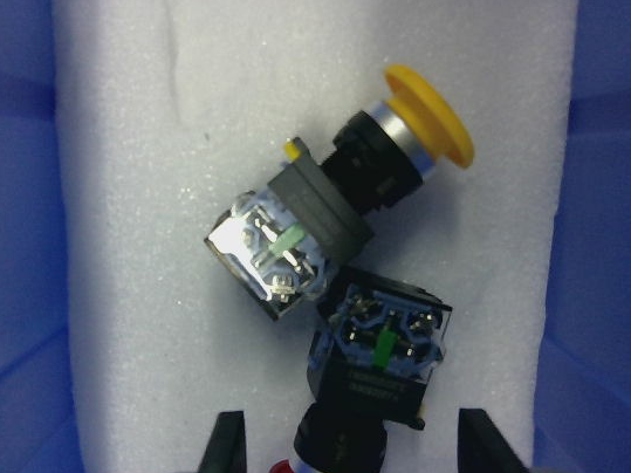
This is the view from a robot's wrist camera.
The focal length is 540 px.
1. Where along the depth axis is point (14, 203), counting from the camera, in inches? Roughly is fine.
Close to 6 inches.
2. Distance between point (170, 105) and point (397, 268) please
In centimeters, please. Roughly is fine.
Approximately 9 centimeters.
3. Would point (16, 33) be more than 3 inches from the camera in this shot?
Yes.
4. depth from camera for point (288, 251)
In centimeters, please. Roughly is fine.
It's 16 centimeters away.
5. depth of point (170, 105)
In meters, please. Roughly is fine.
About 0.18 meters.
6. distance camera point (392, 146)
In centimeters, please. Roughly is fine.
Its depth is about 15 centimeters.
